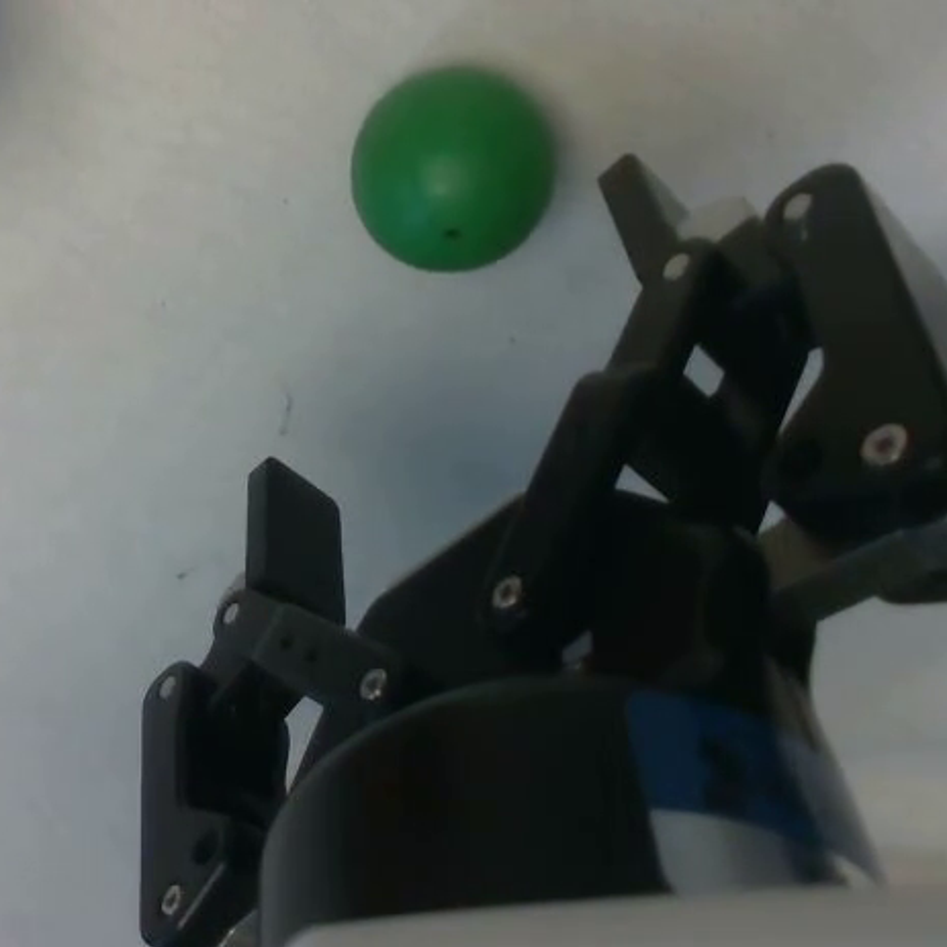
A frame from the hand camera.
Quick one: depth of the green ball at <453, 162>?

25.8 centimetres

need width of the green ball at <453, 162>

4.4 centimetres

